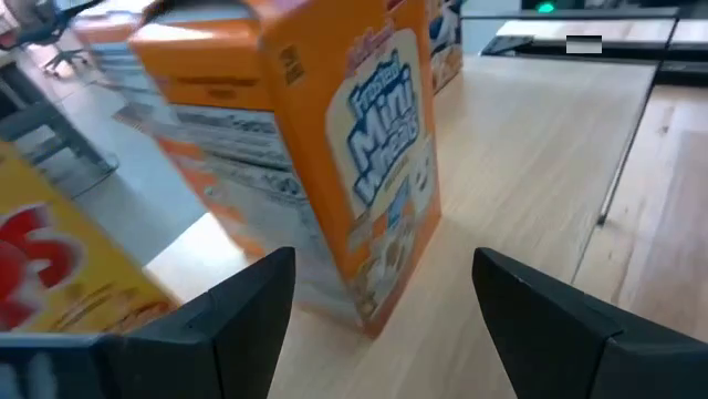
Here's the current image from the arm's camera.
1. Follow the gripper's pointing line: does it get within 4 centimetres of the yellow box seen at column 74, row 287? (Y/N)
N.
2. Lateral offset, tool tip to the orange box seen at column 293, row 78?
23 millimetres to the left.
